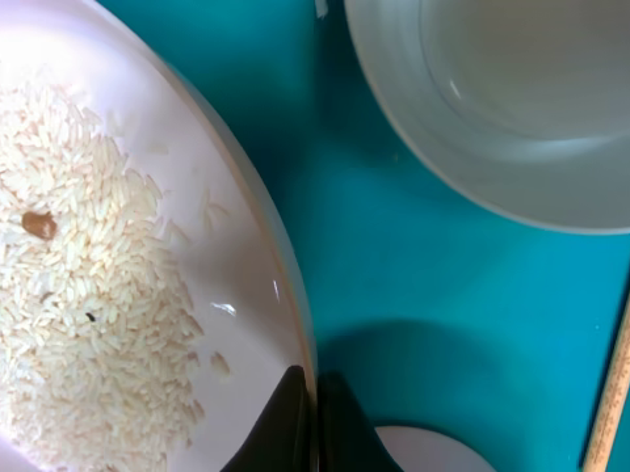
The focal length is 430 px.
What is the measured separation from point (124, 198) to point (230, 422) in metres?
0.068

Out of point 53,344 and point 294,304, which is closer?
point 294,304

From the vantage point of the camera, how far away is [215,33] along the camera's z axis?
0.437 feet

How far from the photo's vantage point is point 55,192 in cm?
11.8

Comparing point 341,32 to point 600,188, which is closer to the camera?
point 600,188

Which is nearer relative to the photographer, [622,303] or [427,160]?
[427,160]

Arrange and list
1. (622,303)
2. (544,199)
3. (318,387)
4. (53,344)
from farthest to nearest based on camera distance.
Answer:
(622,303) > (53,344) > (544,199) > (318,387)

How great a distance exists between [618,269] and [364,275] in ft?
0.293

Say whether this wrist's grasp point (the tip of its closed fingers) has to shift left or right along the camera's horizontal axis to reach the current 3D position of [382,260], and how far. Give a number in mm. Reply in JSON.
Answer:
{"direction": "right", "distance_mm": 25}

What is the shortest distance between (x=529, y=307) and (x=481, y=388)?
0.037m

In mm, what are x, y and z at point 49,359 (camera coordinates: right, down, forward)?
(-81, 38, 128)

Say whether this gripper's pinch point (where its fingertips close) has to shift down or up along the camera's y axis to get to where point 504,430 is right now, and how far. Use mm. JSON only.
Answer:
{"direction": "down", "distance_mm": 44}

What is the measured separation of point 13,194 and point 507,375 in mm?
177

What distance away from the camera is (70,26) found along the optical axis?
0.336ft

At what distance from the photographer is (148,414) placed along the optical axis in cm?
12.5

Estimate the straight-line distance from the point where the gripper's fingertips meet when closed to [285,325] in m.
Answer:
0.016

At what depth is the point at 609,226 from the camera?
0.321 ft

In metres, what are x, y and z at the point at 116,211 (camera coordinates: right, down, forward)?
(-0.054, -0.007, 0.116)

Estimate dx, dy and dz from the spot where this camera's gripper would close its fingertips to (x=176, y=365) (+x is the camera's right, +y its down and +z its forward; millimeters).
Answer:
(-39, 3, 27)

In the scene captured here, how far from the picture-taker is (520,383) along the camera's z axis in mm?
163

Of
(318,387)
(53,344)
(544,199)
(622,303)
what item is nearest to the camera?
(318,387)

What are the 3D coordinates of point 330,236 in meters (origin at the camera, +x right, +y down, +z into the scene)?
(0.005, 0.000, 0.150)

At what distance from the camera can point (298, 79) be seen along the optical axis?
0.135m

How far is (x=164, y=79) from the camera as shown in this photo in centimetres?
10.0

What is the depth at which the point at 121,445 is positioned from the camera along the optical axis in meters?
0.128

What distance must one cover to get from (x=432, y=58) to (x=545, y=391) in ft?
0.429
